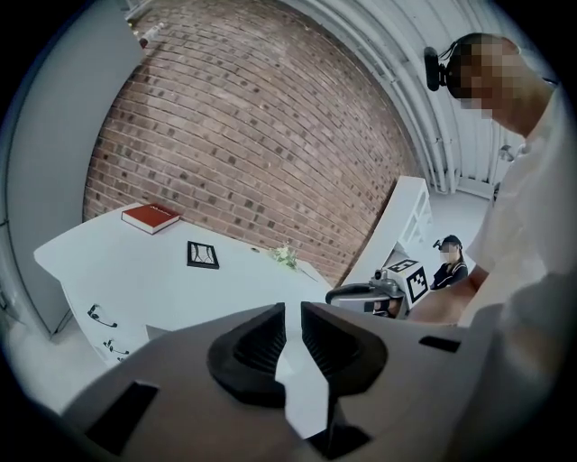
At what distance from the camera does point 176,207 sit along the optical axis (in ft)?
1.949

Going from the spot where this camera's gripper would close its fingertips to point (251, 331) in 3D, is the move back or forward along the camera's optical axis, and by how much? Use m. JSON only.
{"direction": "back", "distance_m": 0.045}

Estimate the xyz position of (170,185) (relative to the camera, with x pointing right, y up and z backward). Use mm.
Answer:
(-619, 243, -548)

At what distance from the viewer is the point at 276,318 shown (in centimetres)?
9.2

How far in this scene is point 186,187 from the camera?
586 mm

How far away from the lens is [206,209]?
0.667 metres

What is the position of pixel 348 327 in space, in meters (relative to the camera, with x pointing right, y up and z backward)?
(0.031, -0.050, -0.061)

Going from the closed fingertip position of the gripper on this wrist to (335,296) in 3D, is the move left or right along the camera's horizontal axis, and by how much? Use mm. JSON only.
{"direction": "right", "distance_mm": 74}

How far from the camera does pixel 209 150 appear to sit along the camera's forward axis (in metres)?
0.573

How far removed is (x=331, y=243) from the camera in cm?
111.4

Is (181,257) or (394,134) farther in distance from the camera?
(394,134)

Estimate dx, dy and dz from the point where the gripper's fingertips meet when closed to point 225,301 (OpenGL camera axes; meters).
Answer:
(-0.195, -0.147, -0.236)

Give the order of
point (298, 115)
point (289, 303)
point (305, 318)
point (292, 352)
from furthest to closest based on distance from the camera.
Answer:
point (298, 115)
point (289, 303)
point (292, 352)
point (305, 318)

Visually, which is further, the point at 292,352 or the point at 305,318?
the point at 292,352

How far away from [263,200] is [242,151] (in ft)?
0.987

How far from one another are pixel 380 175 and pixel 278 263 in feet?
3.973

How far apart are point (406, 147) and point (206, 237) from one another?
209.1 cm

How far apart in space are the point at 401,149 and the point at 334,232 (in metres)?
1.261

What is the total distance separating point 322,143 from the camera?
2.578ft

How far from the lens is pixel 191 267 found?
1.264 feet

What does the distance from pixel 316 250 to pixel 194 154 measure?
1026 mm

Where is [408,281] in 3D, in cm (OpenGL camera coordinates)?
(19.8, -8.2, -17.9)

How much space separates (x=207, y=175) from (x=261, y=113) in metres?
0.449

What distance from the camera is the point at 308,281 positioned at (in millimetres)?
754

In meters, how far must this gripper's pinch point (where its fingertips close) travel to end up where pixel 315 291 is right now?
0.629

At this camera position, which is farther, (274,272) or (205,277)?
(274,272)

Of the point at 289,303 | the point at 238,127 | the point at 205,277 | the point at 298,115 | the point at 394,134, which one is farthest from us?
the point at 394,134
